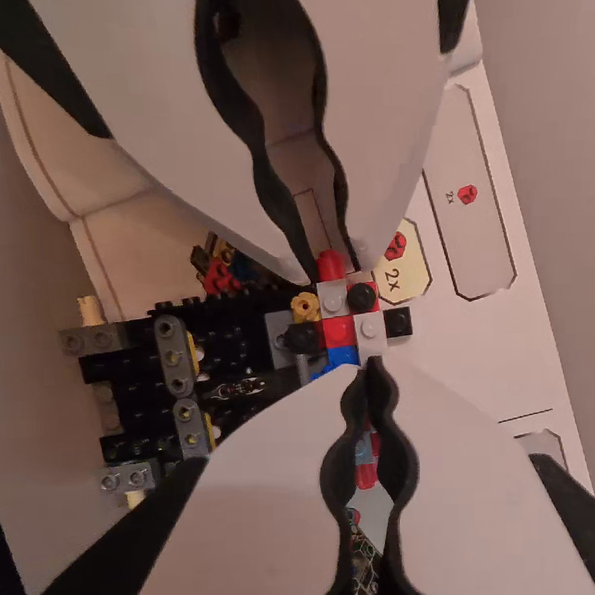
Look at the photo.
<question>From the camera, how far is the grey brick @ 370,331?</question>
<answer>5.6 inches.</answer>
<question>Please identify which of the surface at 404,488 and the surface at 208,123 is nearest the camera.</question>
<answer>The surface at 404,488.</answer>
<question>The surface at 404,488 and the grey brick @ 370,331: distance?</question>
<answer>2.2 inches.</answer>
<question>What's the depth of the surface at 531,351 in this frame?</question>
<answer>5.7 inches.</answer>
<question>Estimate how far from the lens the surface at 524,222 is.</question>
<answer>5.8 inches.</answer>
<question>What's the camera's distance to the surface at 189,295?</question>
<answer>6.8 inches.</answer>
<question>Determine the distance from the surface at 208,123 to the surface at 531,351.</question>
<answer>3.9 inches.</answer>
